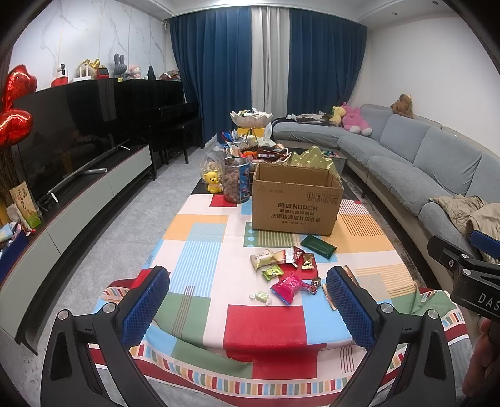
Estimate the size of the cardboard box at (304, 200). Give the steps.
Actual size ≈ 22.9 cm
Endpoints: (252, 195), (340, 204)
Apparent size = √((340 − 252)² + (204 − 195)²) = 88 px
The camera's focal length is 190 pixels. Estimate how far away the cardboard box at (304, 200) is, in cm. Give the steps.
Distance = focal length × actual size ÷ apparent size = 190 × 22.9 ÷ 88 = 49.4 cm
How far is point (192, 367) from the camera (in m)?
0.243
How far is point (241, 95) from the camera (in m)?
2.405
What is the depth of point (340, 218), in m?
0.595
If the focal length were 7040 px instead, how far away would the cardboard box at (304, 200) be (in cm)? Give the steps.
Distance = focal length × actual size ÷ apparent size = 7040 × 22.9 ÷ 88 = 1832.0 cm
